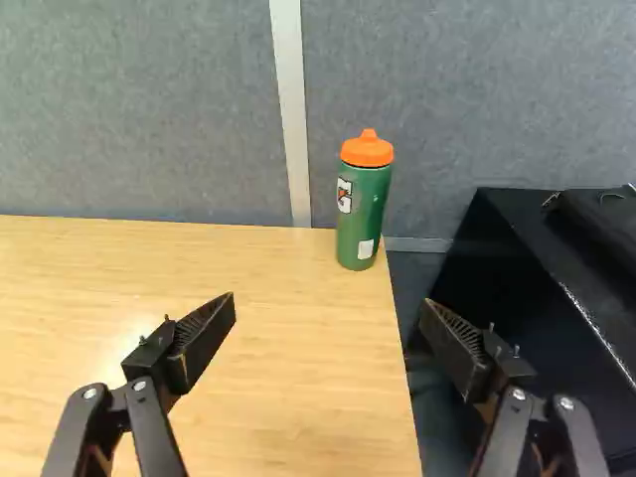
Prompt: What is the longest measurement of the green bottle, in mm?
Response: About 221 mm

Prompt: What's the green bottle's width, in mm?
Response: About 69 mm

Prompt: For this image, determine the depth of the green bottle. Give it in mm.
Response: About 291 mm

